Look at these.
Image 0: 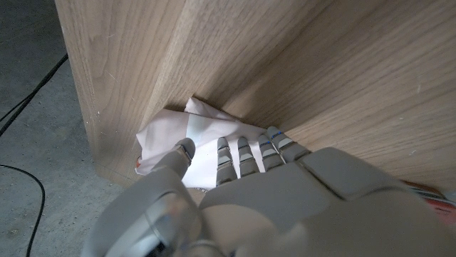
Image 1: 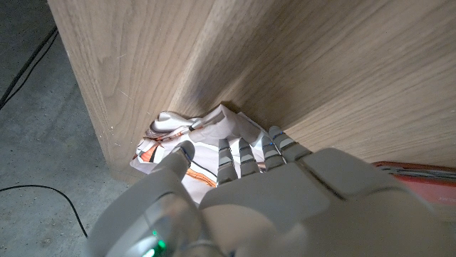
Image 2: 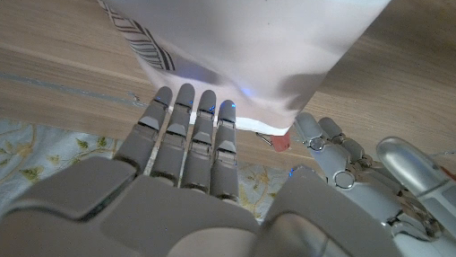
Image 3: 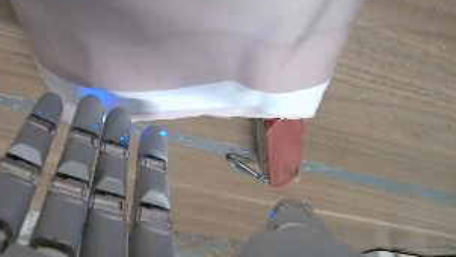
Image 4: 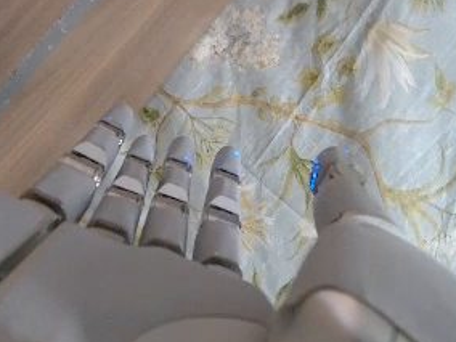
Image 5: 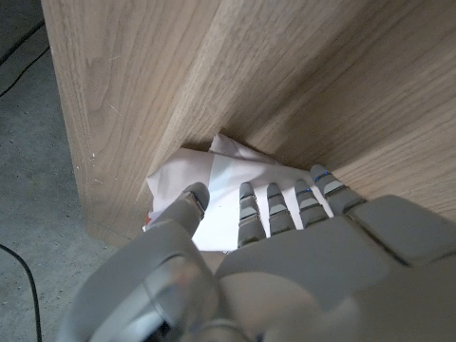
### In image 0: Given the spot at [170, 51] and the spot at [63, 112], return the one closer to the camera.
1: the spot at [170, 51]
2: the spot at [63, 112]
1: the spot at [170, 51]

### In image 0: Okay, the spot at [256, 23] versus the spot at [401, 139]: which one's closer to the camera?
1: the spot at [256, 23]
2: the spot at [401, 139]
1: the spot at [256, 23]

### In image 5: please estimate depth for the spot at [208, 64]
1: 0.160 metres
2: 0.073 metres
1: 0.160 metres

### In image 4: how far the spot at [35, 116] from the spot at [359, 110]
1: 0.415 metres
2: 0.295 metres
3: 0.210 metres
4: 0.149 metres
1: 0.415 metres

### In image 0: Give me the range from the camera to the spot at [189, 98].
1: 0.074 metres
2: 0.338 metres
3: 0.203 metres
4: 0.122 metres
3: 0.203 metres

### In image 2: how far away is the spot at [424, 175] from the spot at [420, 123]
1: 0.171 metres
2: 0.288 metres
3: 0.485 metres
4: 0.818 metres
2: 0.288 metres

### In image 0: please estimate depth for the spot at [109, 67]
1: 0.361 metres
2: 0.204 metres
2: 0.204 metres

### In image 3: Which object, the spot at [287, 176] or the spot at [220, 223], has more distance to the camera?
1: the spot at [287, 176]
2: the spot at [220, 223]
2: the spot at [220, 223]

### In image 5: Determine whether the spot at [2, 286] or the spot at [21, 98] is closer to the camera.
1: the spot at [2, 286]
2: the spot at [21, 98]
1: the spot at [2, 286]

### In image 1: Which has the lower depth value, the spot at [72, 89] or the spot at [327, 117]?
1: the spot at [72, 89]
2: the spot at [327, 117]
2: the spot at [327, 117]

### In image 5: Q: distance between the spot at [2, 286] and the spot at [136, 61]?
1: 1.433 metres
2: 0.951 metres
2: 0.951 metres

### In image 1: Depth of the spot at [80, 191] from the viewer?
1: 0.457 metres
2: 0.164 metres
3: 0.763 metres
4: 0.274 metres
3: 0.763 metres

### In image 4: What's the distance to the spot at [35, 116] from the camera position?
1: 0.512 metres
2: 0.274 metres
2: 0.274 metres

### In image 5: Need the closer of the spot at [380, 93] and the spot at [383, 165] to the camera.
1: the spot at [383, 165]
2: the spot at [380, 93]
2: the spot at [380, 93]

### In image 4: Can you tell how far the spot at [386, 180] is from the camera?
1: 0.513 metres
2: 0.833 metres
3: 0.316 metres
1: 0.513 metres

